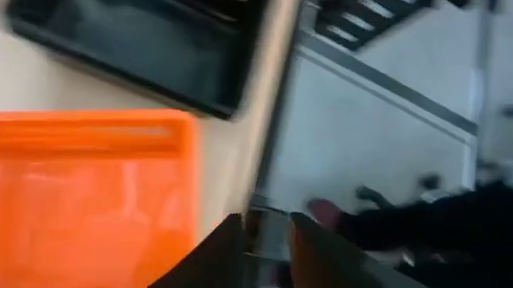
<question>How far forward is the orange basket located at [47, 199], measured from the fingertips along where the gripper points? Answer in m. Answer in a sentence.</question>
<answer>The axial distance from the jaws to the orange basket located at [47, 199] is 0.129 metres.</answer>
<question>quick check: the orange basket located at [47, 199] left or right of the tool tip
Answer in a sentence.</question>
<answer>Horizontally, the orange basket located at [47, 199] is offset from the gripper to the left.</answer>
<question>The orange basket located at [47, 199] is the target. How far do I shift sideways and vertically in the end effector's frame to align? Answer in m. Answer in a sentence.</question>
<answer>The sideways and vertical offset from the gripper's axis to the orange basket located at [47, 199] is 0.147 metres to the left and 0.050 metres down.</answer>
